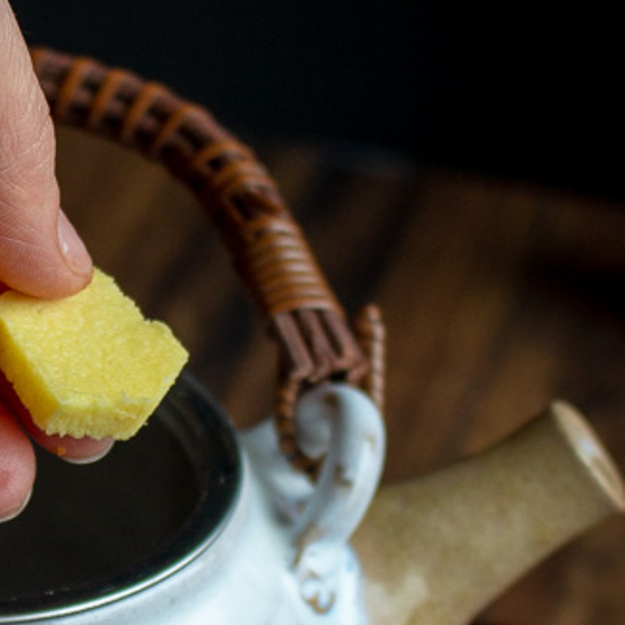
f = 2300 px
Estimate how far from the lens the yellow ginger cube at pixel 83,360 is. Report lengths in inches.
13.6 inches
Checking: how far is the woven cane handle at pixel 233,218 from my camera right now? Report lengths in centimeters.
39.2 centimeters
